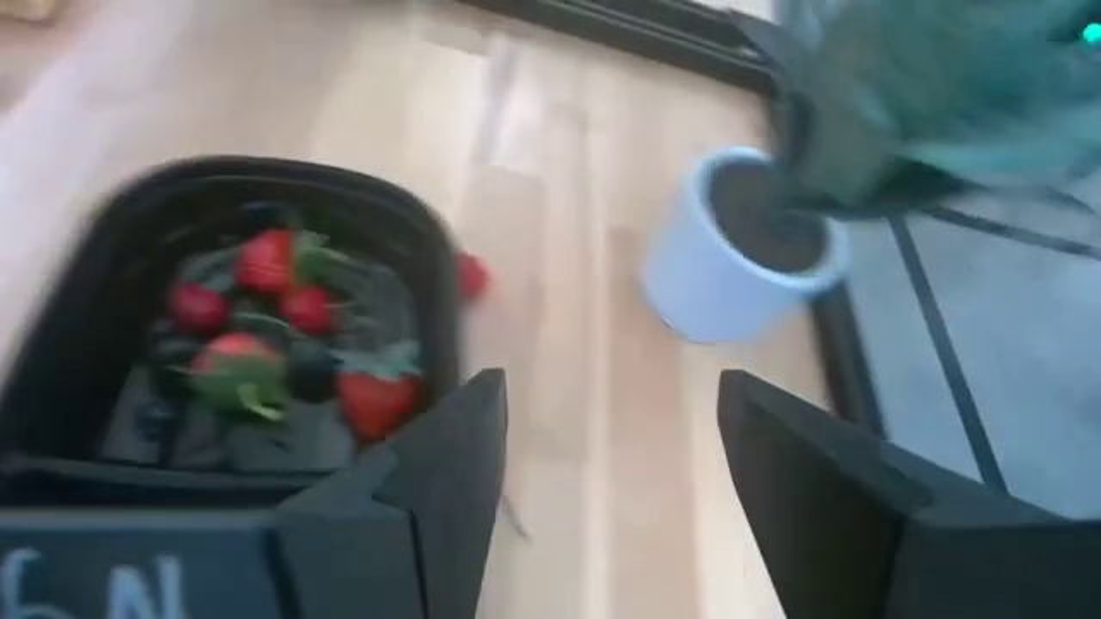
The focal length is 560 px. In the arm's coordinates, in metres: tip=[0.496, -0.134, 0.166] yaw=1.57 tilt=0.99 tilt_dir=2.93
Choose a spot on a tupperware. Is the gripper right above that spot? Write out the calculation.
Tupperware: at (439, 274)
Where the gripper would land: (451, 557)
Error right in the picture ≈ -0.027 m
Error up in the picture ≈ 0.111 m
Picture right, in the arm's axes = (cos(yaw), sin(yaw)) = (cos(1.57), sin(1.57)) = (0.001, 1.000)
Picture up, in the arm's axes = (-sin(yaw), cos(yaw)) = (-1.000, 0.001)
Move = error right · picture right + error up · picture up = -0.027 · (0.001, 1.000) + 0.111 · (-1.000, 0.001) = (-0.111, -0.027) m
Target = tip + move = (0.496, -0.134) + (-0.111, -0.027) = (0.385, -0.161) m
Length of the move = √((-0.111)² + (-0.027)²) = 0.114 m
Lined up (within 0.02 m)? 0.114 ≥ 0.02, so no
